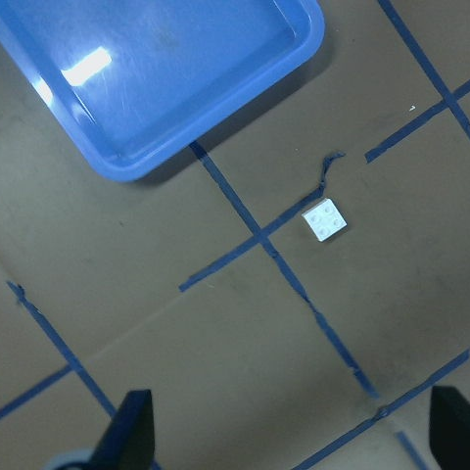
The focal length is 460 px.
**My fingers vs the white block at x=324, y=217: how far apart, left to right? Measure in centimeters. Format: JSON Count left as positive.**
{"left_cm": -5.6}

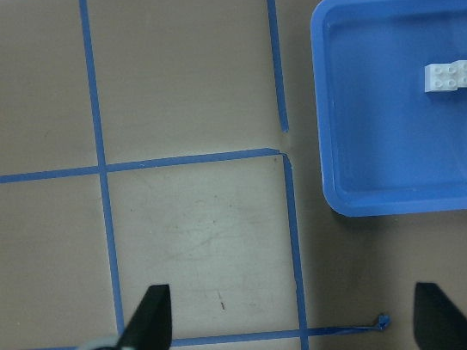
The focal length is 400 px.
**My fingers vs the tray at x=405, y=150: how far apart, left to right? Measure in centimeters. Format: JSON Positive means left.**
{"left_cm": -16.3}

